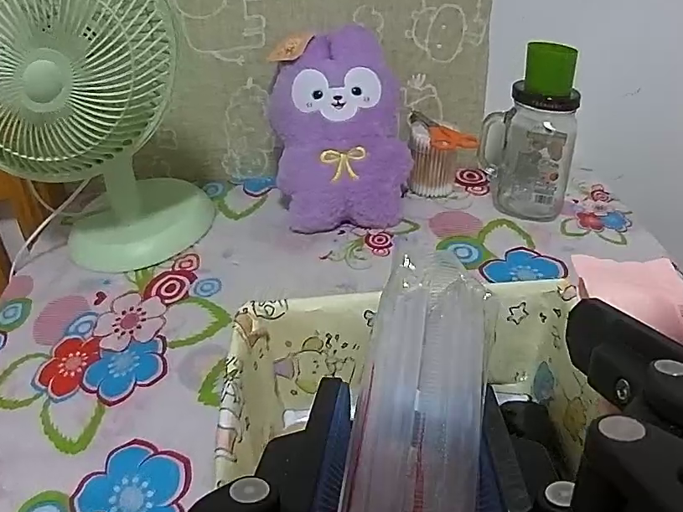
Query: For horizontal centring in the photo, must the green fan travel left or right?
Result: Right
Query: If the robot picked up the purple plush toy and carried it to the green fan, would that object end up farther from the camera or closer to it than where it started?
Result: Closer
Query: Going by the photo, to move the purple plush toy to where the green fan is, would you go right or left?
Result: Left
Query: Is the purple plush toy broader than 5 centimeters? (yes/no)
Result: Yes
